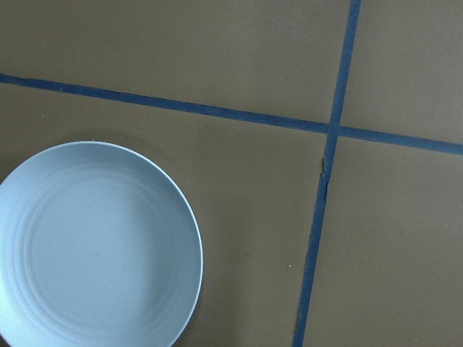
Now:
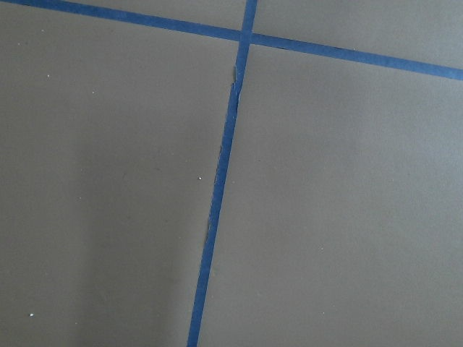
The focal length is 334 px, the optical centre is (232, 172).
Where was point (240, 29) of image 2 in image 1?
[328, 122]
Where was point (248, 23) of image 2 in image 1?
[335, 117]
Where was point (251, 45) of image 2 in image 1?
[338, 137]
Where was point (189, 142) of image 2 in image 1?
[279, 231]
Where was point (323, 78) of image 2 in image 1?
[411, 168]
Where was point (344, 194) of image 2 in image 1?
[437, 284]
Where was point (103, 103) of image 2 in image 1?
[198, 194]
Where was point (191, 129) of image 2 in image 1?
[281, 218]
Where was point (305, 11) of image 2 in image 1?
[392, 104]
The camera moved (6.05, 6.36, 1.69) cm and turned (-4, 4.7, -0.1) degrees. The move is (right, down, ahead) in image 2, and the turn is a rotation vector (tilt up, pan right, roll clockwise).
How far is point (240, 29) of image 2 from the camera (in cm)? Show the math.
Match in image 1: (328, 122)
Lens distortion: small
Corrected for the turn = (328, 122) rotated by (4, -4.7, 0.1) degrees = (300, 99)
Shift in y = 99 - 29 = 70 px
Pixels from centre = 99 - 172 = -73 px
Depth = (focal length * move down - pixels from centre * move ahead) / shift = (334 * 6.36 - (-73) * 1.69) / 70 = (2124.24 - (-123.37)) / 70 = 2247.61 / 70 = 32.1 cm
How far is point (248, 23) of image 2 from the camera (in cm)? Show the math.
Match in image 1: (335, 117)
Lens distortion: small
Corrected for the turn = (335, 117) rotated by (4, -4.7, 0.1) degrees = (307, 94)
Shift in y = 94 - 23 = 71 px
Pixels from centre = 94 - 172 = -78 px
Depth = (focal length * move down - pixels from centre * move ahead) / shift = (334 * 6.36 - (-78) * 1.69) / 71 = (2124.24 - (-131.82)) / 71 = 2256.06 / 71 = 31.8 cm
